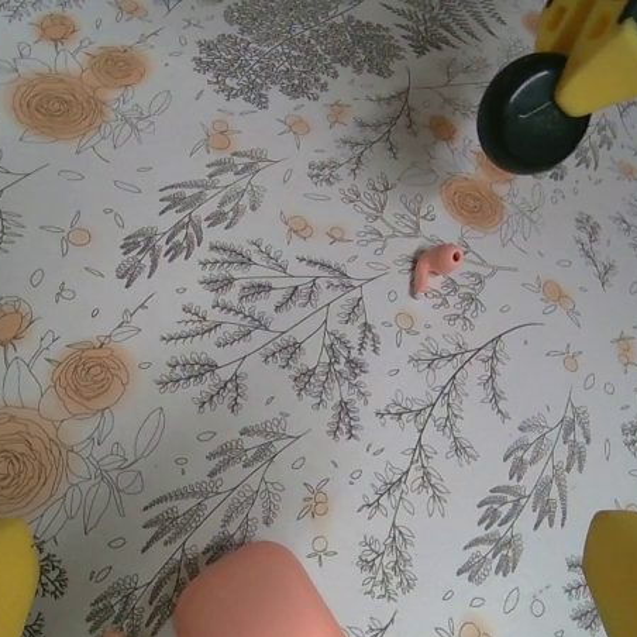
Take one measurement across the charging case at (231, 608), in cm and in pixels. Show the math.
Real size ~ 4.8 cm
Edge pixels: (175, 608), (329, 608)
Apparent size = 329 - 175 = 154 px
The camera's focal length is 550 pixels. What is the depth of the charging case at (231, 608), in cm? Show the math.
Depth = focal length * real size / apparent size = 550 * 4.8 / 154 = 17.1 cm
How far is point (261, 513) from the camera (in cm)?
20.0
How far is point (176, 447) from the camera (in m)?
0.203
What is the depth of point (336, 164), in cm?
29.2
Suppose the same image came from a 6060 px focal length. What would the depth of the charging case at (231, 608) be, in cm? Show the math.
Depth = focal length * real size / apparent size = 6060 * 4.8 / 154 = 188.9 cm
